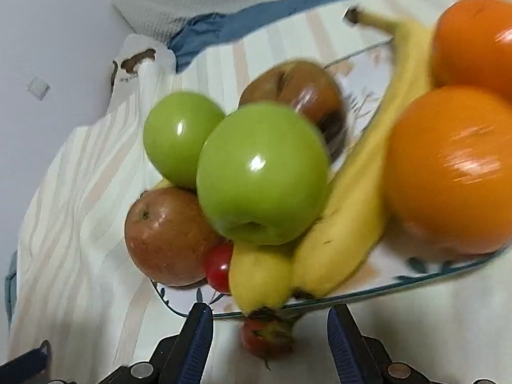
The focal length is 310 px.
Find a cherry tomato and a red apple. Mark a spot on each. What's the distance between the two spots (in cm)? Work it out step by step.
Cherry tomato: pixel (220, 268), depth ≈ 15.5 cm
Red apple: pixel (168, 235), depth ≈ 15.3 cm
Gap in the image plane ≈ 3.1 cm
Depth gap = 15.5 - 15.3 = 0.2 cm
Total distance = √(gap in the image plane² + depth gap²) = √(3.1² + 0.2²) = 3.1 cm
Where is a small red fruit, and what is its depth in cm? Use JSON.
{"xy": [265, 336], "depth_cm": 13.0}
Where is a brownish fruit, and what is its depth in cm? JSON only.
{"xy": [300, 97], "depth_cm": 14.3}
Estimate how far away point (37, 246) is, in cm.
33.3
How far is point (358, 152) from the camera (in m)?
0.124
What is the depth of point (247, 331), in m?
0.135
